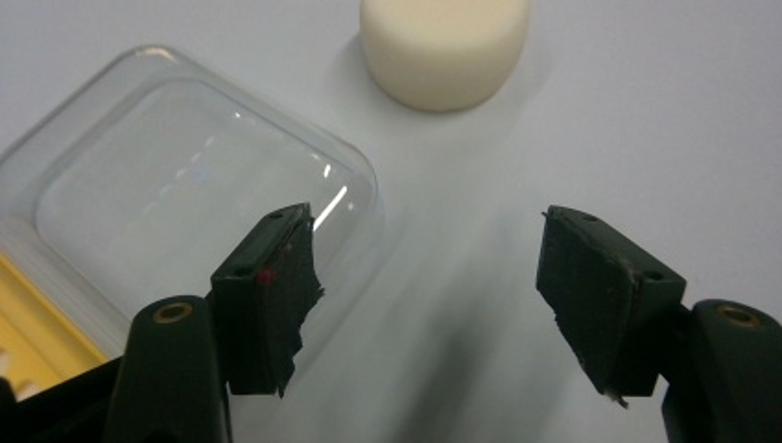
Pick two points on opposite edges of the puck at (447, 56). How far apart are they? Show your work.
Real span ≈ 5.8 cm
Opposite edges: (366, 56), (519, 56)
Span in pixels = 519 - 366 = 153 px
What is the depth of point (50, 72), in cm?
19.9
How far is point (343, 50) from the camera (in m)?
0.188
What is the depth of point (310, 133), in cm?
17.0
